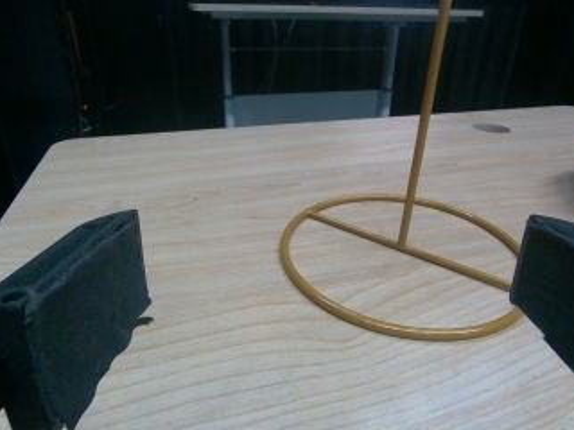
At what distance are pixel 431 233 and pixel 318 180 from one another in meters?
0.122

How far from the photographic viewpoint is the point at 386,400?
16.0 centimetres

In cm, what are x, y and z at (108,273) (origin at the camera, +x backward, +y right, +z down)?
(-7.5, -3.4, 1.1)

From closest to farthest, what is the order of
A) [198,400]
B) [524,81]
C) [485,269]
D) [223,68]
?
[198,400] → [485,269] → [524,81] → [223,68]

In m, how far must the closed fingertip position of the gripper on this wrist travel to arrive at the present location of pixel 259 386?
0.087

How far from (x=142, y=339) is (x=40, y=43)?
1.244 meters

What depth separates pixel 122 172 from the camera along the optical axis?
37.5 centimetres

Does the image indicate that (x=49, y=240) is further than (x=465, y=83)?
No

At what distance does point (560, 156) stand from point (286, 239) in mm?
360

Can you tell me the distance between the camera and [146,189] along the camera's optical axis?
343 mm

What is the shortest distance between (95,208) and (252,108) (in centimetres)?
153.1

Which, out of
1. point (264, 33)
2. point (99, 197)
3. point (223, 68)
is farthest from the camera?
point (264, 33)

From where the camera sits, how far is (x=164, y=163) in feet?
1.297

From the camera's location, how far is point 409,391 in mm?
164

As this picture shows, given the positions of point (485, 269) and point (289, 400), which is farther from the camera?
point (485, 269)

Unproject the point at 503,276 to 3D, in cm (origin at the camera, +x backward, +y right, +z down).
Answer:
(-23.3, 13.1, 3.7)

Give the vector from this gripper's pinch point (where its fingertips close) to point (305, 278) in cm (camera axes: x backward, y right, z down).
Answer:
(-11.8, 0.0, 3.0)

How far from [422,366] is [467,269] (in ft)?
0.279

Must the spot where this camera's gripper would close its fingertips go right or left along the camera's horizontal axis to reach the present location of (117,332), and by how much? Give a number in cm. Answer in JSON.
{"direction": "left", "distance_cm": 4.6}

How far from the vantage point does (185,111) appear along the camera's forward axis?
5.580ft

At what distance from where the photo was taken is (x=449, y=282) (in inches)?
9.00

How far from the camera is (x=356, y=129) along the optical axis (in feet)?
1.681

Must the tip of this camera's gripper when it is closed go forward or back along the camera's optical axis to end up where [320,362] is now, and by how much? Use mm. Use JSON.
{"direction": "forward", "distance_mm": 64}

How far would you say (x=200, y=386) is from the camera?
0.544ft

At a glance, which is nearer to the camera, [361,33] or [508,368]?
[508,368]

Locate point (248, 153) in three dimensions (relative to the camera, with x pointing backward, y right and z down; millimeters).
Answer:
(-428, -42, -68)

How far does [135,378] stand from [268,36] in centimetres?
184.0
